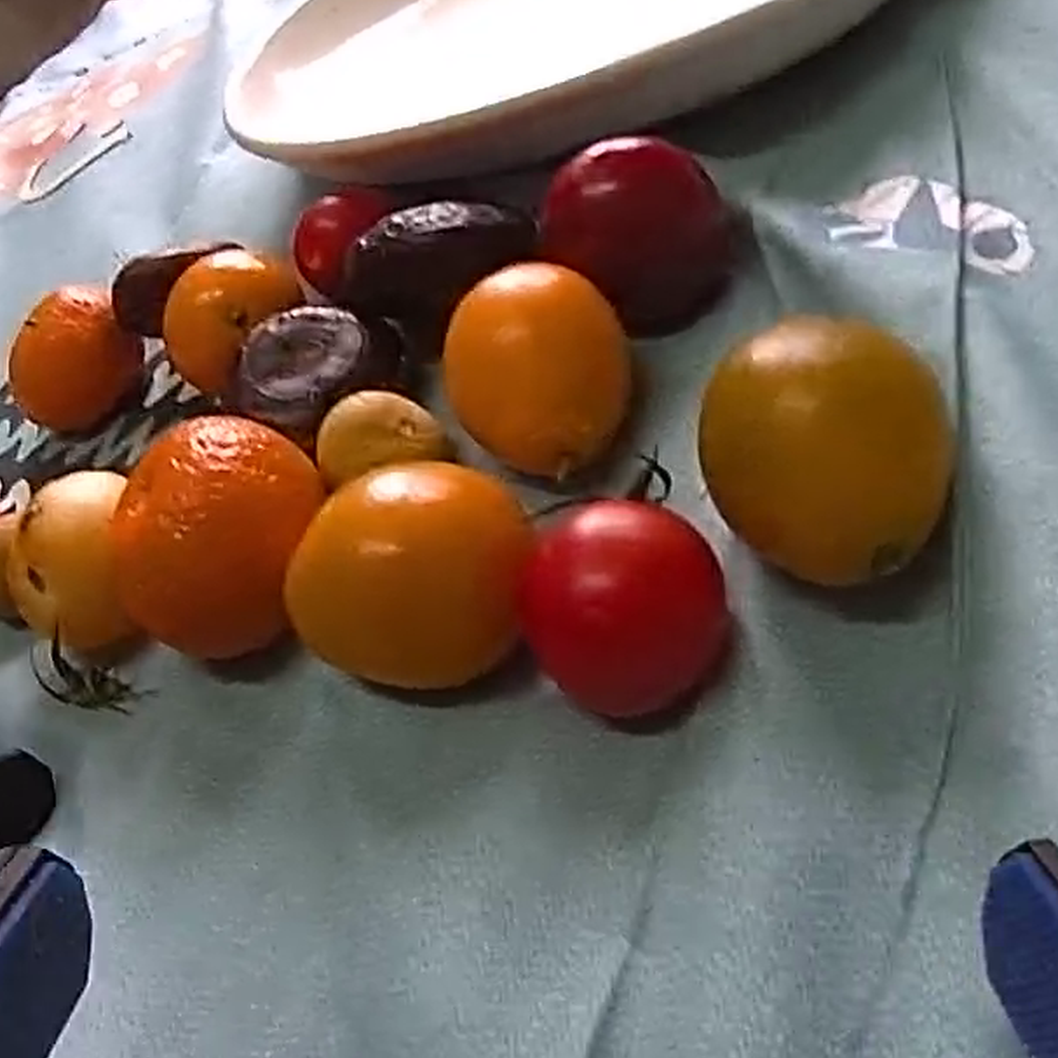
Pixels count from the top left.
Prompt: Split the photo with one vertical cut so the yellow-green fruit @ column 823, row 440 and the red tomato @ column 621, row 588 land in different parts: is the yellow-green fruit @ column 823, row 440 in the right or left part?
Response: right

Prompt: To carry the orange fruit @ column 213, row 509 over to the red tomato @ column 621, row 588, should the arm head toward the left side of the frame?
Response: no

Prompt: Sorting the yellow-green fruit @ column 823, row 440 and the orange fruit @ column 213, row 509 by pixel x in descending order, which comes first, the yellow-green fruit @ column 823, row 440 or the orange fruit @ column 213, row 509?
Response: the yellow-green fruit

